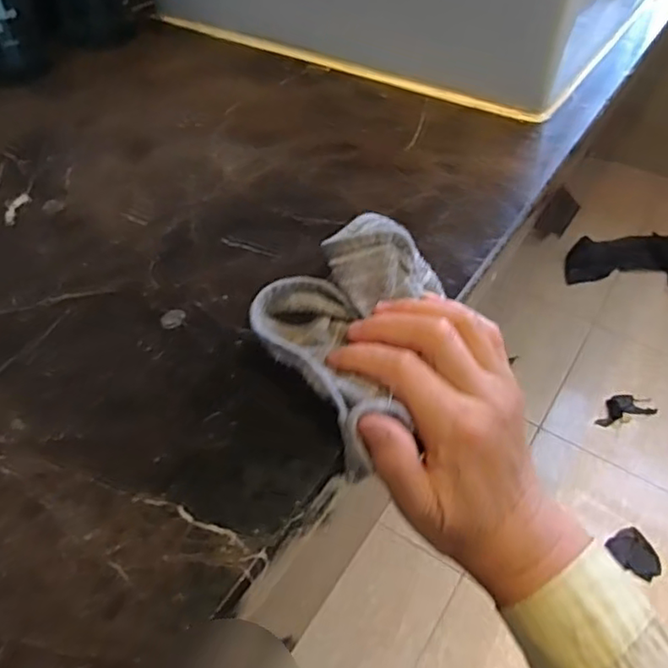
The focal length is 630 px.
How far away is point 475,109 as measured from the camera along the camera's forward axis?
475 mm

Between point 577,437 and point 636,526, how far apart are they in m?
0.150

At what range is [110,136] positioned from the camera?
452 mm

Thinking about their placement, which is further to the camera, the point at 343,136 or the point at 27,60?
the point at 27,60

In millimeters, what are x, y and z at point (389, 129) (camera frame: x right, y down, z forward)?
(42, -154, 454)

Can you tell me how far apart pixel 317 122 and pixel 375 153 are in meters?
0.060

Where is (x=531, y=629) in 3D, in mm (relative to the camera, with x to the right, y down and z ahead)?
(89, 131, 293)

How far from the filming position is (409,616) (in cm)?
85.3

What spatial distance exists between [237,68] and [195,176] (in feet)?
0.538

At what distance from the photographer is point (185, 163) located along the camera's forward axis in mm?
426

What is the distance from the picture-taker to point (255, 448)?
0.904 ft

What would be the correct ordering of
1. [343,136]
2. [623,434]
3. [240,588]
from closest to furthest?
[240,588]
[343,136]
[623,434]

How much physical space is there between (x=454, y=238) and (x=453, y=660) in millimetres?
652

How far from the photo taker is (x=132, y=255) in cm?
36.0

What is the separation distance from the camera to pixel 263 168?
0.421 metres

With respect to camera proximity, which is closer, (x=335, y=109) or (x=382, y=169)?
(x=382, y=169)

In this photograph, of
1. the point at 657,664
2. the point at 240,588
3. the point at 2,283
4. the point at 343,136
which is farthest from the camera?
the point at 343,136

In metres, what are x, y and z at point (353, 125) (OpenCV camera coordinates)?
(0.015, -0.158, 0.458)

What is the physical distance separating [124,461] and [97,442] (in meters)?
0.017

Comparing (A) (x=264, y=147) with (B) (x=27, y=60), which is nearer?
(A) (x=264, y=147)

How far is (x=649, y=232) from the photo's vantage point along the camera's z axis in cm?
128.7

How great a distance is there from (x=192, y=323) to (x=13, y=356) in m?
0.084

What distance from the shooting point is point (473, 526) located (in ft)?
0.936
